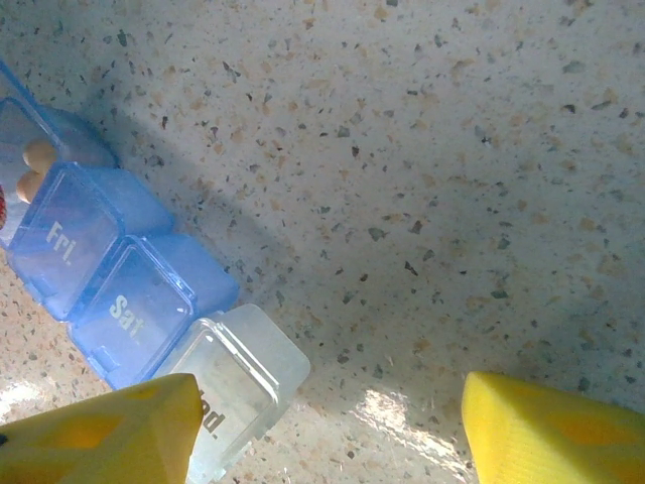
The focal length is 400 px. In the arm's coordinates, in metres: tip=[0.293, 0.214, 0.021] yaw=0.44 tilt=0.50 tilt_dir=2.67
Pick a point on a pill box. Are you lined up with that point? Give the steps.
Pill box: at (249, 368)
Going straight down, the gripper lands at: (345, 371)
Gap right in the picture ≈ -0.018 m
Gap up in the picture ≈ 0.005 m
Picture right, in the arm's axes = (cos(yaw), sin(yaw)) = (cos(0.44), sin(0.44)) = (0.905, 0.426)
Picture up, in the arm's axes = (-sin(yaw), cos(yaw)) = (-0.426, 0.905)
Move = gap right * picture right + gap up * picture up = -0.018 * (0.905, 0.426) + 0.005 * (-0.426, 0.905) = (-0.018, -0.003) m
Goal = tip + move = (0.293, 0.214) + (-0.018, -0.003) = (0.275, 0.211) m
Length of the move = sqrt((-0.018)^2 + (-0.003)^2) = 0.018 m
Lined up (within 0.02 m)? 0.018 < 0.02, so yes
